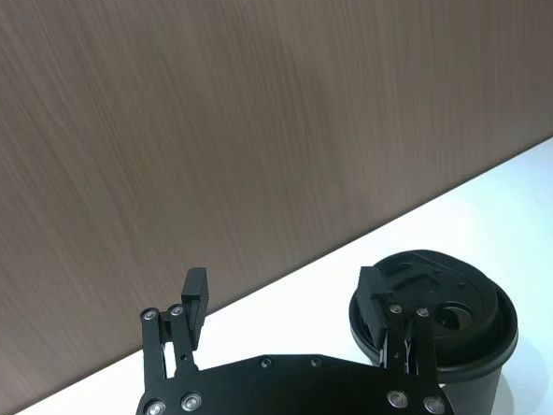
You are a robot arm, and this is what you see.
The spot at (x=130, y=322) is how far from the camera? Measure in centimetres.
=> The spot at (x=130, y=322) has a depth from the camera of 36.9 centimeters.
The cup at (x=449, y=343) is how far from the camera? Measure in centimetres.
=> The cup at (x=449, y=343) has a depth from the camera of 18.0 centimeters.
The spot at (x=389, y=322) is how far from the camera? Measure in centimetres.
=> The spot at (x=389, y=322) has a depth from the camera of 15.3 centimeters.
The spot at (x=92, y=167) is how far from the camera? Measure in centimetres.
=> The spot at (x=92, y=167) has a depth from the camera of 31.0 centimeters.
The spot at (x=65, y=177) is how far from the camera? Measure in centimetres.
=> The spot at (x=65, y=177) has a depth from the camera of 30.3 centimeters.
